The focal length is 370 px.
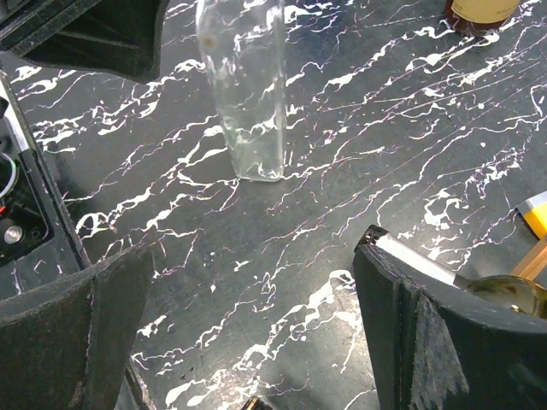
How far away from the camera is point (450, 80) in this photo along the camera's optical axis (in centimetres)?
42.1

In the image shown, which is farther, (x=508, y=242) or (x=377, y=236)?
(x=508, y=242)

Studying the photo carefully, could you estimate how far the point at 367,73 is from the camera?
43.5cm

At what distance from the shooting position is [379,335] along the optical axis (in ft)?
0.39

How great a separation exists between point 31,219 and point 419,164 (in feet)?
1.39

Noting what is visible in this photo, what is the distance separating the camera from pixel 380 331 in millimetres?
116

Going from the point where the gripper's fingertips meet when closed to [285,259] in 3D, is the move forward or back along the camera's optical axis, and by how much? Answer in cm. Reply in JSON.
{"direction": "forward", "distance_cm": 21.5}

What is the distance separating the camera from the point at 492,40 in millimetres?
437

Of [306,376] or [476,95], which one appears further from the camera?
[476,95]

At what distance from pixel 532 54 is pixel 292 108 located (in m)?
0.28

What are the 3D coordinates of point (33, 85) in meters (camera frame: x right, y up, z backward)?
(-0.313, 0.156, -0.481)

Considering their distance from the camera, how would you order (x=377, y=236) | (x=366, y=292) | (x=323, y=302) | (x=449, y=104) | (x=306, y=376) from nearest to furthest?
(x=366, y=292) → (x=377, y=236) → (x=306, y=376) → (x=323, y=302) → (x=449, y=104)

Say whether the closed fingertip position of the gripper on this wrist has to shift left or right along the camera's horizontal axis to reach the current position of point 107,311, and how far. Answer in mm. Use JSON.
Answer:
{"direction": "left", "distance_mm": 40}

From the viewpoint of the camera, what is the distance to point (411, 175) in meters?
0.38

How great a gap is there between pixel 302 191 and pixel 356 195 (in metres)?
0.06

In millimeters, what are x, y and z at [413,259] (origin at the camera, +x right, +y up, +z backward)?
(99, -39, -263)

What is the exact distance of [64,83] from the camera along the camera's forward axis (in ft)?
1.56

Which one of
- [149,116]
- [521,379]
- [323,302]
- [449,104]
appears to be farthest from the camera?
[149,116]

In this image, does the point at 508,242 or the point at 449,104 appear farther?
the point at 449,104

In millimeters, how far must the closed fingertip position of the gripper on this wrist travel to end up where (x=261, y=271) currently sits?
218

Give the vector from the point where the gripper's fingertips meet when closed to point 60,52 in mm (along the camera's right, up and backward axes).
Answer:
(-87, 87, -15)

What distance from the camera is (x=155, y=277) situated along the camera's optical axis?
0.37 metres

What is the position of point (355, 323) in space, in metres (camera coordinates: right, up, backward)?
(0.074, -0.108, -0.336)

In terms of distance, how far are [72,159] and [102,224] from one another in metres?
0.10

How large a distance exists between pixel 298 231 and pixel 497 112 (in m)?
0.26

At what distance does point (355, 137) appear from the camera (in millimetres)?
406

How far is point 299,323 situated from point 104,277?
0.862 ft
